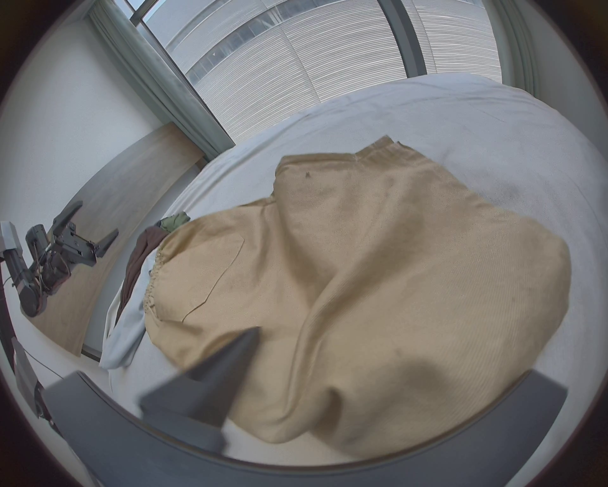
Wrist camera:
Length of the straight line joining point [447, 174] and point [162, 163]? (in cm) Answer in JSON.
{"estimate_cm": 132.2}
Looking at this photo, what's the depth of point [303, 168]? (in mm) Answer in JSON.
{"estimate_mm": 177}
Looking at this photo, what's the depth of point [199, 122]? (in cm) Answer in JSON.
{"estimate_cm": 86.6}
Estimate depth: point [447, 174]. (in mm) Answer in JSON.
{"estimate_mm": 118}
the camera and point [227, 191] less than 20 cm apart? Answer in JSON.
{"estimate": false}
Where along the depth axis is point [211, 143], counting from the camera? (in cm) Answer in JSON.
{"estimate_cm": 101.3}
